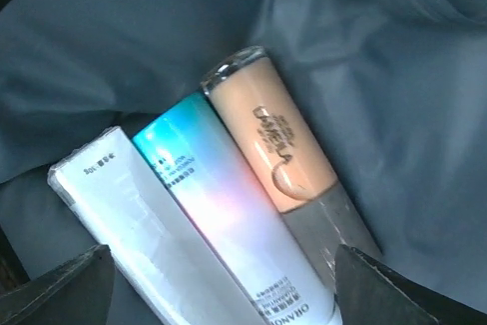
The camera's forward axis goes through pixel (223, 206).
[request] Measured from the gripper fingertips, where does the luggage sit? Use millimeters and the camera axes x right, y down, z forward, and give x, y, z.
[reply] (105, -44, 41)
